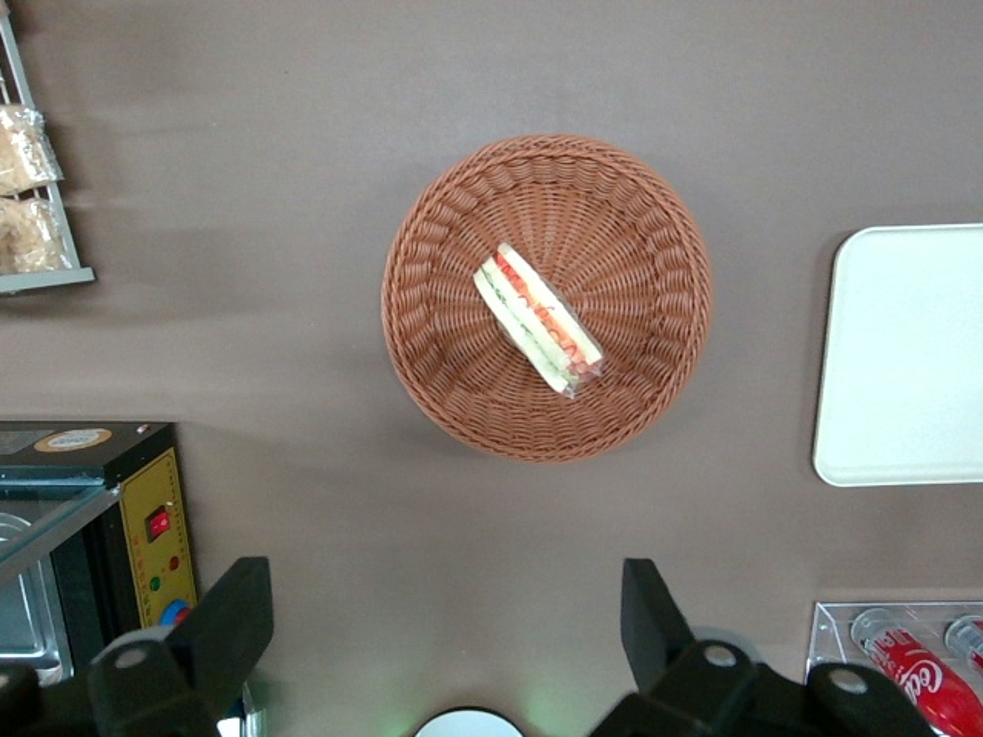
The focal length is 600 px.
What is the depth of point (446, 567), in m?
0.661
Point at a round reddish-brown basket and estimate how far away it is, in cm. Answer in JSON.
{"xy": [595, 221], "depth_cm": 55.1}
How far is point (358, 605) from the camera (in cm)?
67.4
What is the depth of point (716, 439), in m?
0.620
